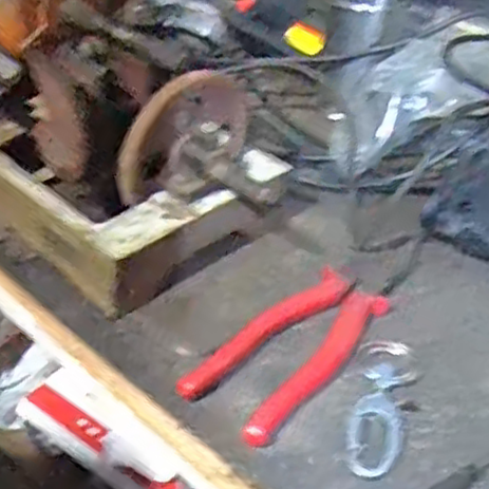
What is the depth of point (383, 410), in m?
0.377
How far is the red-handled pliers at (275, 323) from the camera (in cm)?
42.5
